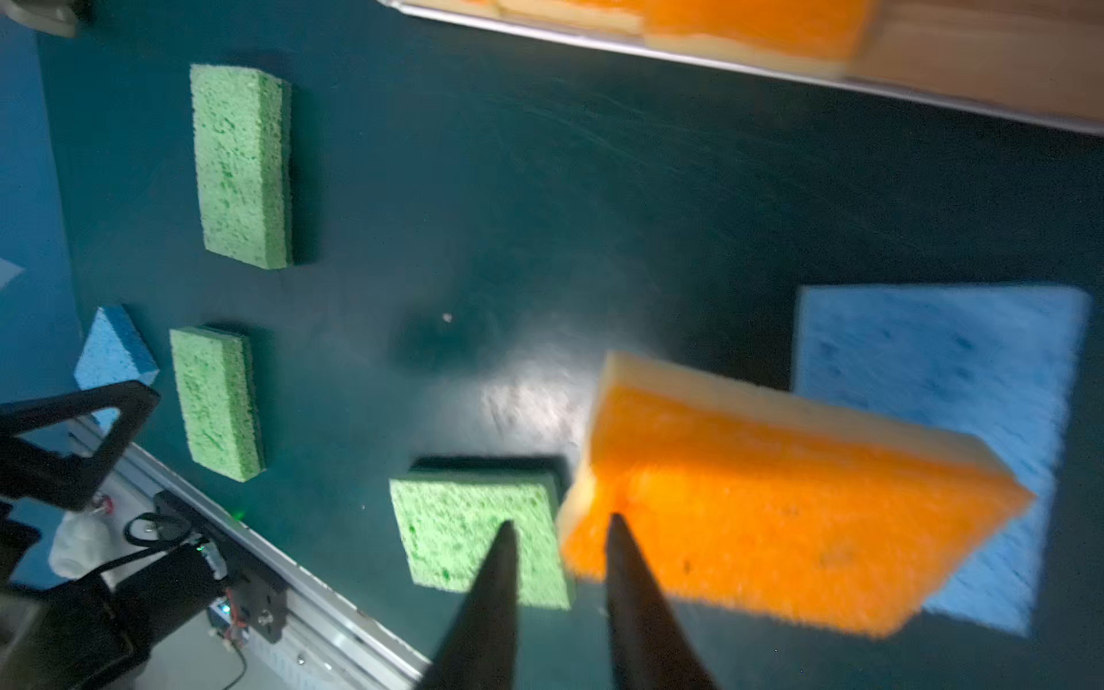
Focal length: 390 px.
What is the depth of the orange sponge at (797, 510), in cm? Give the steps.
Physical size ≈ 10.3 cm
Opposite edges: (583, 460), (970, 552)
Size in pixels = √((970 - 583)² + (552 - 460)²) = 398 px
Distance = focal length · physical size / size in pixels = 390 · 10.3 / 398 = 10.1 cm
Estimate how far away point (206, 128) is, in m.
0.260
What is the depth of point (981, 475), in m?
0.097
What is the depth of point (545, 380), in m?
0.218
